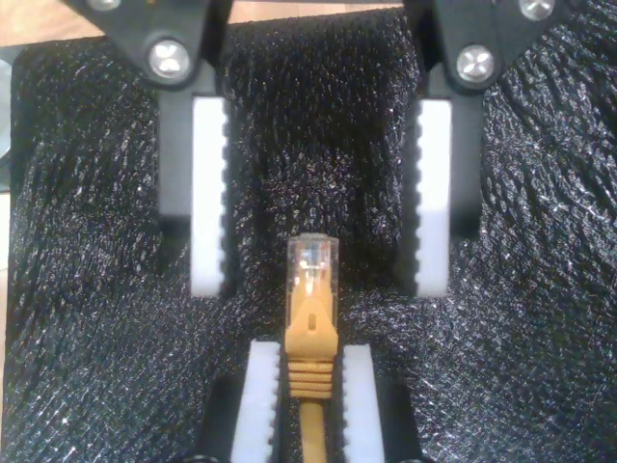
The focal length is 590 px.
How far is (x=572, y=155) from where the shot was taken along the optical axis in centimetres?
42.2

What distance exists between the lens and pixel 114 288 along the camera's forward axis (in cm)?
42.8

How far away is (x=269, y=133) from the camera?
1.443 ft

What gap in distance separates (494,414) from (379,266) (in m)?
0.122

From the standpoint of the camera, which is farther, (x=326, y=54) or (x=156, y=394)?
(x=326, y=54)

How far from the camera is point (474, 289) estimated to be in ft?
1.340

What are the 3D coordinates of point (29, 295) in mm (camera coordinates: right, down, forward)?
(-208, 48, 431)

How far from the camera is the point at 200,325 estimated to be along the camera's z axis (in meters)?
0.416

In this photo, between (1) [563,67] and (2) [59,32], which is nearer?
(1) [563,67]

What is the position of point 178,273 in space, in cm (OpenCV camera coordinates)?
(-9.9, 3.2, 42.6)

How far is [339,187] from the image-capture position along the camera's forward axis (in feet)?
1.407

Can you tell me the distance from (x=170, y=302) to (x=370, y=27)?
0.254 metres

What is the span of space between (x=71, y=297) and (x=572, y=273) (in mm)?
354

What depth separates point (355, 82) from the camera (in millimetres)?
442

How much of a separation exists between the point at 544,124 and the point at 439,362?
0.186 meters

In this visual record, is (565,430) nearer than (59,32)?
Yes

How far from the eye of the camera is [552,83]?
0.431 metres

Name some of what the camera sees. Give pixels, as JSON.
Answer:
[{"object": "plug", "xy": [313, 265]}]
